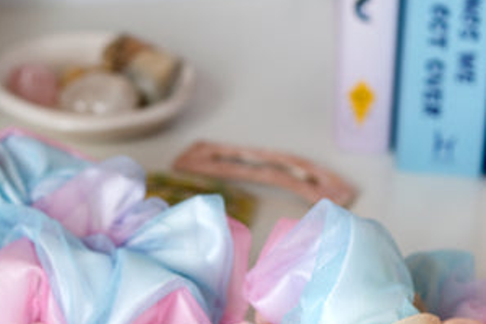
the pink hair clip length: 7.7 centimetres.
